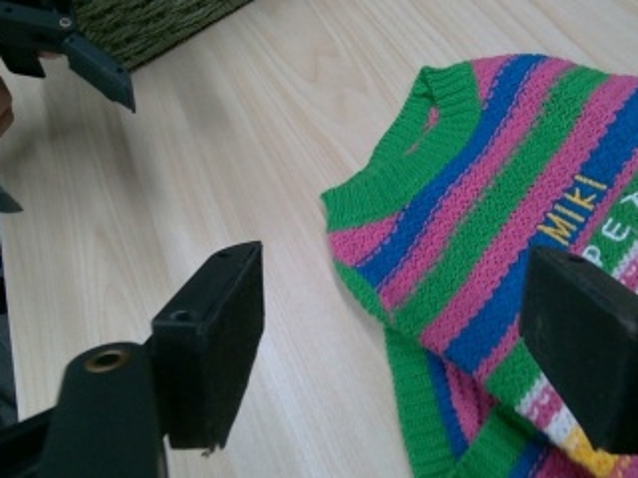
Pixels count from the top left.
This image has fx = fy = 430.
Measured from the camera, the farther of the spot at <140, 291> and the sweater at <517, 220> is the spot at <140, 291>.
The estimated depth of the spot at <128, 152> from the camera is 30.5 cm.
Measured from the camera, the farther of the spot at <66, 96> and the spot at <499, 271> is the spot at <66, 96>.
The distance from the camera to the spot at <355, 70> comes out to 26.9 cm.
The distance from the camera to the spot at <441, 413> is 17.5 cm.
